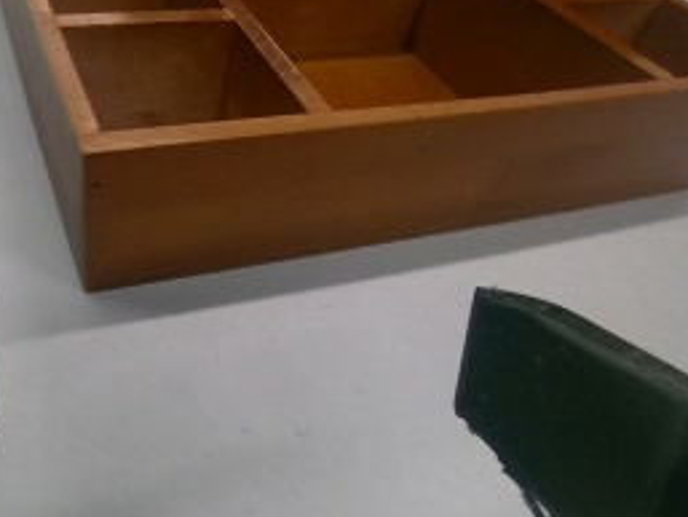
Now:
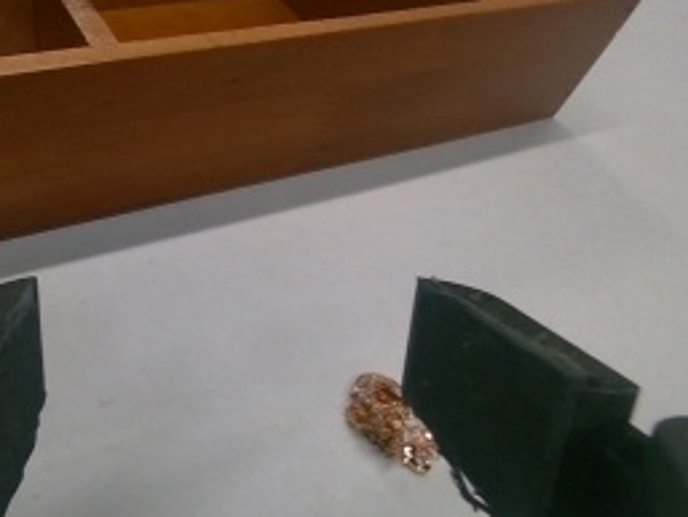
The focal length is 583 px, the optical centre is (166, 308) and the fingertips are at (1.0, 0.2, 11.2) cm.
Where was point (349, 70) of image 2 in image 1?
[523, 141]
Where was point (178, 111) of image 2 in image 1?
[369, 171]
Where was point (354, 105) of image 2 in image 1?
[519, 172]
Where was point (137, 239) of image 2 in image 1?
[310, 283]
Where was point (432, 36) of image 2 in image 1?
[603, 113]
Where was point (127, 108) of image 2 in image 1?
[329, 167]
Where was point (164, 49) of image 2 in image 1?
[374, 119]
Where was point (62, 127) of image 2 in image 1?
[273, 181]
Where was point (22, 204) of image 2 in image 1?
[218, 245]
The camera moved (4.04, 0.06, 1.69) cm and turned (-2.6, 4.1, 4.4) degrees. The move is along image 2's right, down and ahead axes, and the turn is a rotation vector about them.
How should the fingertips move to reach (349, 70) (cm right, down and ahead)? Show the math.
Same point in image 1: (523, 141)
Lens distortion: small
With the camera's turn undone = (523, 141) rotated by (2.6, -4.1, -4.4) degrees = (458, 94)
Parallax in x = 458 - 349 = 109 px
Pixels from centre = 458 - 166 = 292 px
Depth = (focal length * move right - pixels from centre * move ahead) / parallax = (583 * 4.04 - 292 * 1.69) / 109 = (2355.32 - 493.48) / 109 = 1861.84 / 109 = 17.1 cm
Right of the camera = (x - centre x) * depth / focal length = (349 - 166) * 17.1 / 583 = 5.4 cm
Down from the camera = (y - centre y) * depth / focal length = (70 - 308) * 17.1 / 583 = -7.0 cm
Offset = (right, down, depth) - fingertips = (5.4, -7.0, 17.1) - (1.0, 0.2, 11.2) = (4.4, -7.2, 5.9) cm
Would closing now pinch that exact spot? no
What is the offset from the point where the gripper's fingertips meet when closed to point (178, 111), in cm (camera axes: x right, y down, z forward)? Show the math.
Same point in image 1: (369, 171)
Lens distortion: small
With the camera's turn undone = (369, 171) rotated by (2.6, -4.1, -4.4) degrees = (314, 133)
Parallax in x = 314 - 178 = 136 px
Pixels from centre = 314 - 166 = 148 px
Depth = (focal length * move right - pixels from centre * move ahead) / parallax = (583 * 4.04 - 148 * 1.69) / 136 = (2355.32 - 250.12) / 136 = 2105.2 / 136 = 15.5 cm
Right of the camera = (x - centre x) * depth / focal length = (178 - 166) * 15.5 / 583 = 0.3 cm
Down from the camera = (y - centre y) * depth / focal length = (111 - 308) * 15.5 / 583 = -5.2 cm
Offset = (right, down, depth) - fingertips = (0.3, -5.2, 15.5) - (1.0, 0.2, 11.2) = (-0.7, -5.4, 4.3) cm
Would closing now pinch that exact spot? no
